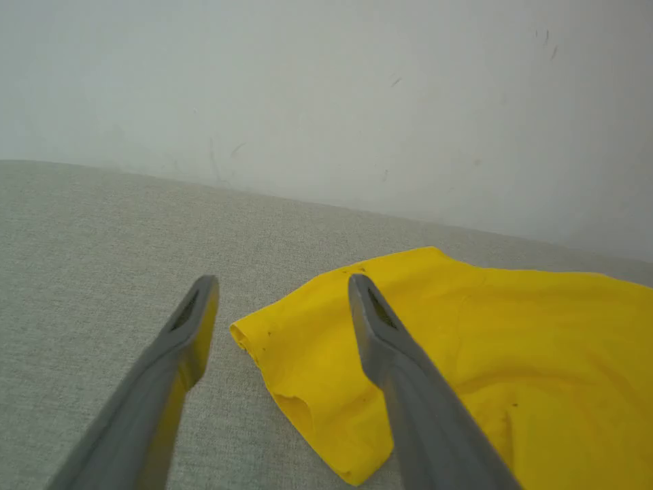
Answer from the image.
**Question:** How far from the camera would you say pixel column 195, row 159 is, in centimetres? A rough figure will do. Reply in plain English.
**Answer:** About 50cm from the camera.

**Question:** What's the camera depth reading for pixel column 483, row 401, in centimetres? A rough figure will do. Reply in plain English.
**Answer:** It's about 19cm away.

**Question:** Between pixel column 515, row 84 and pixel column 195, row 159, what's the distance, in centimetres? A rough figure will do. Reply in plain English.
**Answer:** Around 45cm.

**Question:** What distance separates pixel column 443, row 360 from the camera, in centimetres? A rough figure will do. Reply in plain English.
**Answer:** About 21cm from the camera.

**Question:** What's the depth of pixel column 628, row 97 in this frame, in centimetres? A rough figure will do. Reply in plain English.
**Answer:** Close to 45cm.

